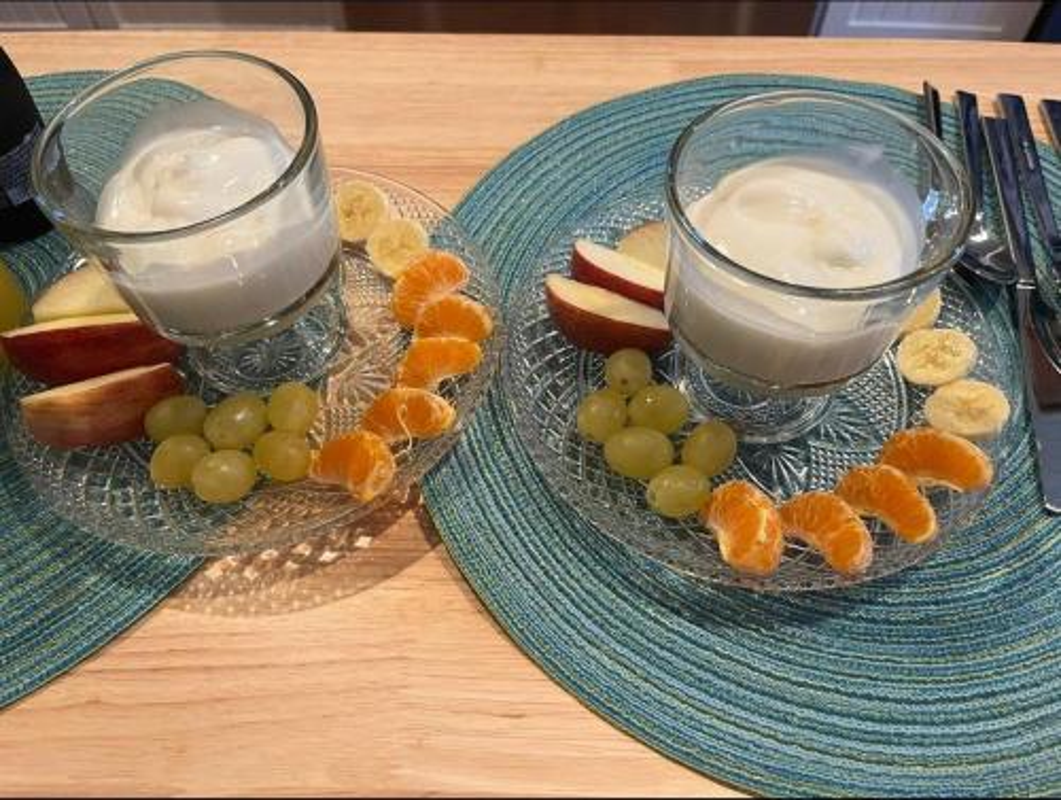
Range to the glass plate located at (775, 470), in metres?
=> approximately 0.580 metres
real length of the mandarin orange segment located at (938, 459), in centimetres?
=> approximately 4.1 centimetres
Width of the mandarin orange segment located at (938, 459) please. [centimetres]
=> approximately 1.9 centimetres
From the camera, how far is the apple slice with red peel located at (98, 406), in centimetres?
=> approximately 57.6 centimetres
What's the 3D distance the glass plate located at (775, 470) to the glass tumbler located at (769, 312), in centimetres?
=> approximately 7.4 centimetres
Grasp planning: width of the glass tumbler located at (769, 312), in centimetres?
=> approximately 10.1 centimetres
